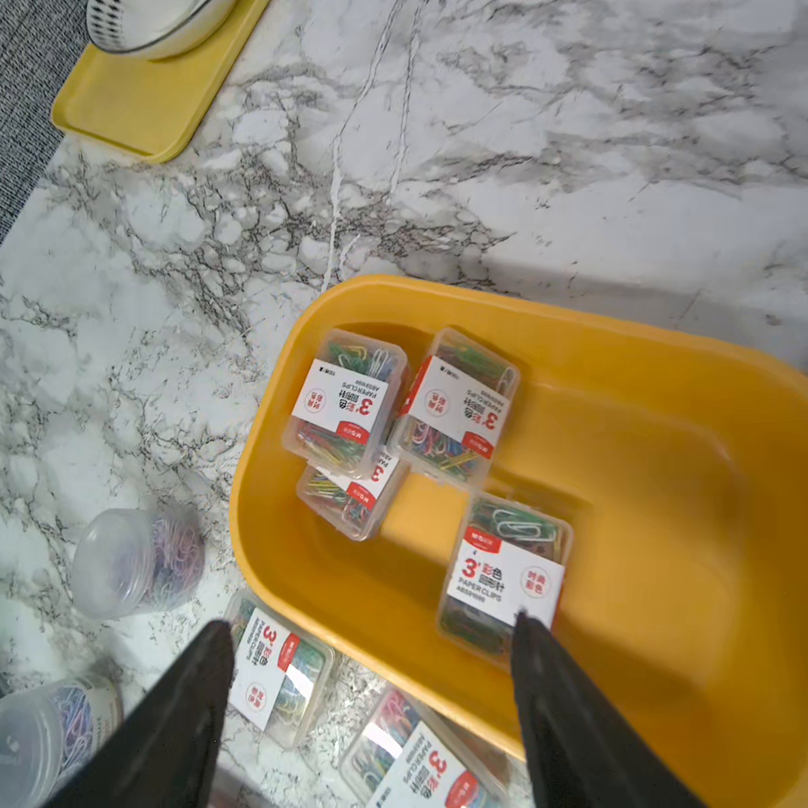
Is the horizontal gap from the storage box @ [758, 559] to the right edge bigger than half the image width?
No
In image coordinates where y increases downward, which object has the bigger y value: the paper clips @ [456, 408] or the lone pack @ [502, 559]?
The lone pack
